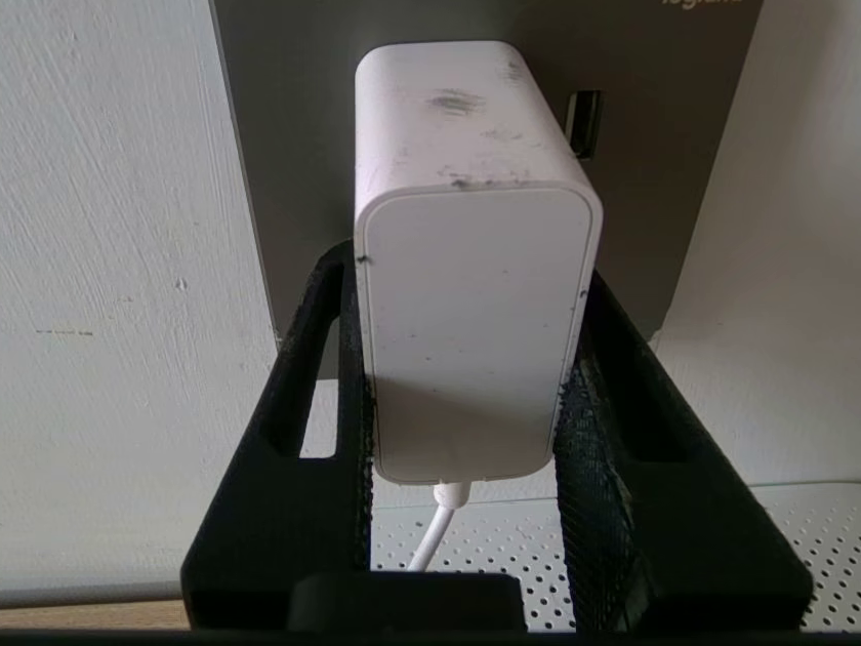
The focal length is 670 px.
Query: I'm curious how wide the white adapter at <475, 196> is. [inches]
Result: 1.2in
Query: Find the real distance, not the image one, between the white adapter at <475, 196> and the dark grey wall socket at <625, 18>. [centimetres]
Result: 5.3cm
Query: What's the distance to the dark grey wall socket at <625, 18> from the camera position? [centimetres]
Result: 11.0cm
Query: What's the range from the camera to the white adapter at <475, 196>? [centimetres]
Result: 8.1cm
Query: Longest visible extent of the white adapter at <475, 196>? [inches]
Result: 2.9in
